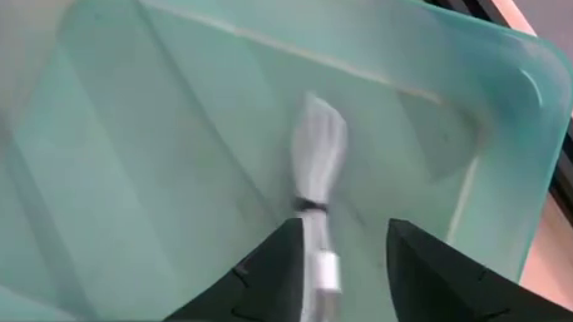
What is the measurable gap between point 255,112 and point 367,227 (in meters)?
0.084

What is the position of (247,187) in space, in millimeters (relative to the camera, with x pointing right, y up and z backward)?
(-20, -14, -212)

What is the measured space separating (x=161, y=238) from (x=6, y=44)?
0.138 meters

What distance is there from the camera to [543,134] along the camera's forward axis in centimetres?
15.7

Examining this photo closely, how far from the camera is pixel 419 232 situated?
0.312 feet

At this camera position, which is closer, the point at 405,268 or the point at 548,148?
the point at 405,268

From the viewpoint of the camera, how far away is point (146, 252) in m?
0.211

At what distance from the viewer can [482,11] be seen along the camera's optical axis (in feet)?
0.669

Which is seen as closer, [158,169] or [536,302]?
[536,302]

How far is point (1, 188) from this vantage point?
0.224 metres

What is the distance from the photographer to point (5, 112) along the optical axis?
0.231 meters

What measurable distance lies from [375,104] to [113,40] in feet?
0.487

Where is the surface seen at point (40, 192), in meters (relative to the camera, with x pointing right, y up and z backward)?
(-0.129, -0.017, -0.222)

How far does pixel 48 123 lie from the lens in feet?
0.748

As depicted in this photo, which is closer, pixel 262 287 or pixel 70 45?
pixel 262 287

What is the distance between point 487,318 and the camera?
2.27 inches

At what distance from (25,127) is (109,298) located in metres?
0.104

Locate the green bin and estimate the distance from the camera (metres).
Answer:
[141,110], 0.225 metres

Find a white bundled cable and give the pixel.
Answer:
[319,218]
